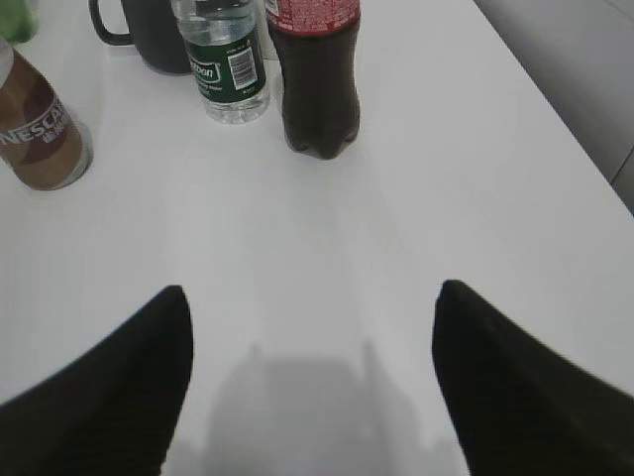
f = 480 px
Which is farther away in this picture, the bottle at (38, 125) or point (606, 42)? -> point (606, 42)
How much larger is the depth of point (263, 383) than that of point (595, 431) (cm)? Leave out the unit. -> 20.3
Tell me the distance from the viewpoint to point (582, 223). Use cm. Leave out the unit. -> 31.1
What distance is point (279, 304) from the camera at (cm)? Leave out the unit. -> 29.1
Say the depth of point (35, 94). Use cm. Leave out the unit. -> 31.5
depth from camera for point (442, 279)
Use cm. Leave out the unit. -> 29.4
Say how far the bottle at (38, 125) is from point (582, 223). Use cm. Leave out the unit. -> 35.7
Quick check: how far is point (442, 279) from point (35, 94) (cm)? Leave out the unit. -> 28.2
